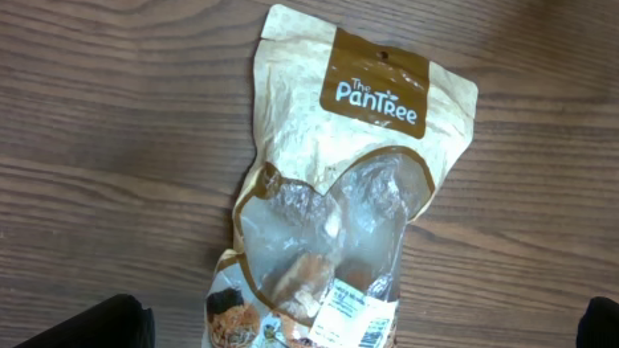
> How far away does pixel (525, 109) sit from the point where this was shot, in mm? Roughly is fine.
309
> distance pixel (525, 109) and pixel (404, 192)
Measure in mm. Roughly is fine.
129
> I'd like the distance from the camera to pixel (280, 19). Measure in mm. Roughly is fine.
275
> Need the closer of pixel (473, 29) and pixel (288, 136) to the camera.
pixel (288, 136)
> distance camera pixel (390, 245)
Measure in mm. Roughly is fine.
264
> Please tell me the depth of pixel (404, 192) as seen from the camera. Measure in mm. Roughly is fine.
263
